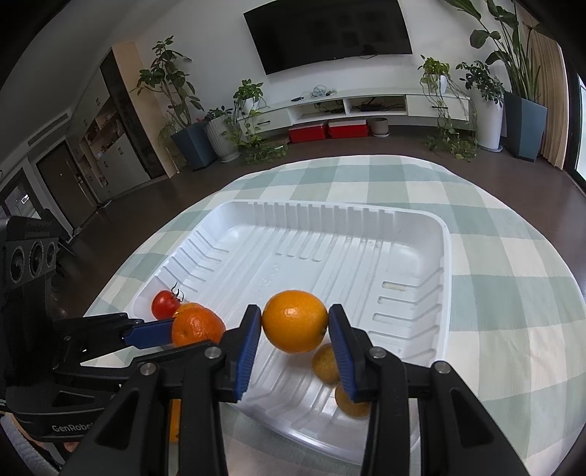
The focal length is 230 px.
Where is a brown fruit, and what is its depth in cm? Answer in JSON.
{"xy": [324, 365], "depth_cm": 12.3}
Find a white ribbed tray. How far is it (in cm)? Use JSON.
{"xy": [381, 261], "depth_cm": 19.1}
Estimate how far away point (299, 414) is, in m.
0.116
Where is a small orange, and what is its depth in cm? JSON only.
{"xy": [293, 319], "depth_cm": 11.1}
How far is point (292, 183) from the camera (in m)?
0.341
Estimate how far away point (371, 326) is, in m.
0.153
